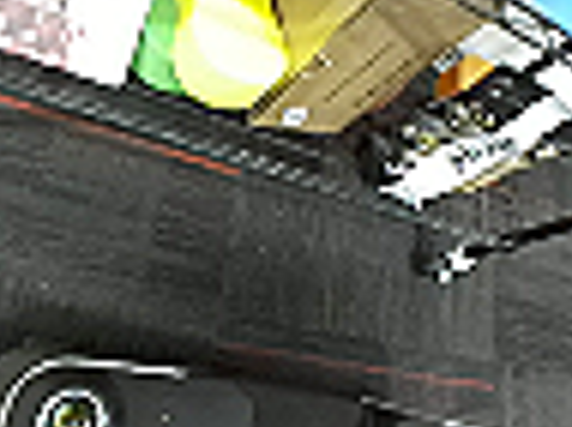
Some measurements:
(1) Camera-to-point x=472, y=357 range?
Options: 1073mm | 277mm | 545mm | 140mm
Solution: 1073mm
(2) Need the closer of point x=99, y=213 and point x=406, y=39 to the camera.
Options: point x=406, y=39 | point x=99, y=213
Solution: point x=406, y=39
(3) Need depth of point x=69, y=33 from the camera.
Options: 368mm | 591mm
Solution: 591mm
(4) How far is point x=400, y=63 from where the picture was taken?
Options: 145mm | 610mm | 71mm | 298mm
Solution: 610mm
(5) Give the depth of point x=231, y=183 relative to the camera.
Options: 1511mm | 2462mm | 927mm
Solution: 927mm
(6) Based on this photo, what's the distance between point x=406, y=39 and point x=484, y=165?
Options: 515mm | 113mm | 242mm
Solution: 242mm
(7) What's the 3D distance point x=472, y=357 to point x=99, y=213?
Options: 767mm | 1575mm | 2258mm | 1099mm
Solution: 767mm
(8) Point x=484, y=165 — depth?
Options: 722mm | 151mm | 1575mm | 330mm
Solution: 722mm
